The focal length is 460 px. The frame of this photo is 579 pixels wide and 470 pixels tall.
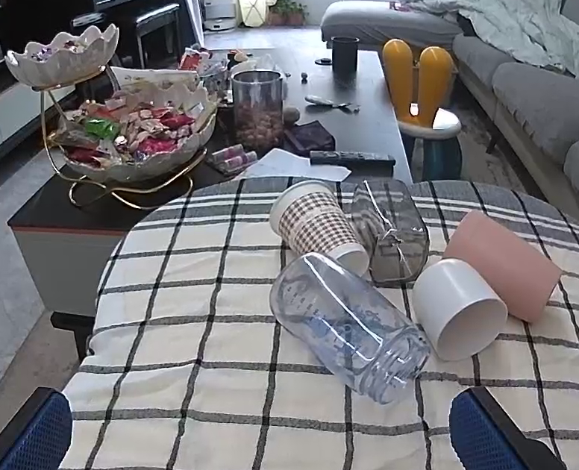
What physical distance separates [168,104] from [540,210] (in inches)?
26.15

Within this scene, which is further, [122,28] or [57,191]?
[122,28]

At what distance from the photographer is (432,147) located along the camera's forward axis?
4.760ft

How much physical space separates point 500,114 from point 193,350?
1696mm

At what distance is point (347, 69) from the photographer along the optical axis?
1.403 m

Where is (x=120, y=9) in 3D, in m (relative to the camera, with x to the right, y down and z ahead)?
(-0.982, -1.366, 2.371)

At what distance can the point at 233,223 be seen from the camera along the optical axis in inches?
20.36

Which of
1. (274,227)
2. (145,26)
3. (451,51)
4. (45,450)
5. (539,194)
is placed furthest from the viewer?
(145,26)

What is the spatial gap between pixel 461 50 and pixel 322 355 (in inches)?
85.85

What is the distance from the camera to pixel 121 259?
464 millimetres

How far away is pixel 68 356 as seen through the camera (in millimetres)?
955

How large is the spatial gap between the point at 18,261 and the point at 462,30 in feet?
7.525

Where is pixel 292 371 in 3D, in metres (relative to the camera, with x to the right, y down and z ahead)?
(0.003, 0.107, 0.351)

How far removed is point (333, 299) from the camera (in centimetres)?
32.9

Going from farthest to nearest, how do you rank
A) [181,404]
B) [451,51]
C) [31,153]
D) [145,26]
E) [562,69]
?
1. [145,26]
2. [451,51]
3. [31,153]
4. [562,69]
5. [181,404]

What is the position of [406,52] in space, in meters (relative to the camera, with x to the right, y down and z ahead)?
(0.362, -0.560, 1.298)

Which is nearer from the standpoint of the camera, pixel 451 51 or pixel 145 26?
pixel 451 51

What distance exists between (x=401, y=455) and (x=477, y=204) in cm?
36.3

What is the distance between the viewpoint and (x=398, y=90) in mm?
1373

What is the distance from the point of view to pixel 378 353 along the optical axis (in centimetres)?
29.8

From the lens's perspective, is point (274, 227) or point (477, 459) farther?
point (274, 227)

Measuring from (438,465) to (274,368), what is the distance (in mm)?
149

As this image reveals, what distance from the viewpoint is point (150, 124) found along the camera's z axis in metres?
0.742
